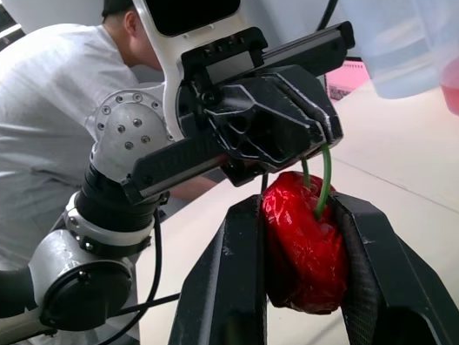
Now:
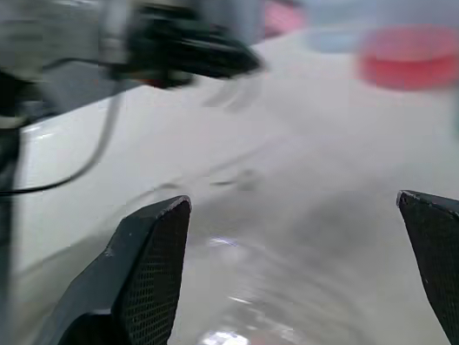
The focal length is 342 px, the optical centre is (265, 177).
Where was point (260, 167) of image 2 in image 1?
hidden
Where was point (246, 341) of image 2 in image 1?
out of view
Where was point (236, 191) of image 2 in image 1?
hidden
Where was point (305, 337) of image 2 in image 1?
out of view
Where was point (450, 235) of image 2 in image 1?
on the gripper
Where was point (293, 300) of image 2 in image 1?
out of view
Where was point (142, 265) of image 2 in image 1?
on the gripper
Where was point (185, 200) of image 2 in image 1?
on the gripper
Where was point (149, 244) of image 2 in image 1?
on the gripper
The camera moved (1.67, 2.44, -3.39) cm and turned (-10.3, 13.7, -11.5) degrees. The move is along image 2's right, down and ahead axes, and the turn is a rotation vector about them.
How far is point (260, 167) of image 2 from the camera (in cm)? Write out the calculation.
Match in image 1: hidden, so can't triangulate
Depth ~ 44.6 cm
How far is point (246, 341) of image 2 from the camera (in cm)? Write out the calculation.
Match in image 1: out of view, so can't triangulate
Depth ~ 28.1 cm
